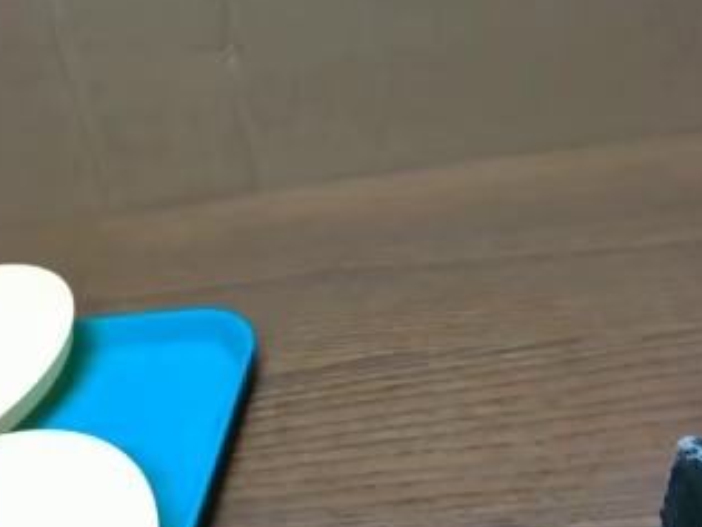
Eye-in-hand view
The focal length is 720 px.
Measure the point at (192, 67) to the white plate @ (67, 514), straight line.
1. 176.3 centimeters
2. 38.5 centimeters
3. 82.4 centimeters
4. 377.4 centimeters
2
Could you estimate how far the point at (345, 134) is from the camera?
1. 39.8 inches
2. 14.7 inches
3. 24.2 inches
3
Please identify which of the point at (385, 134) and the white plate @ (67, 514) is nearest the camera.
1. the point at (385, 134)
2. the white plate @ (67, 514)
2
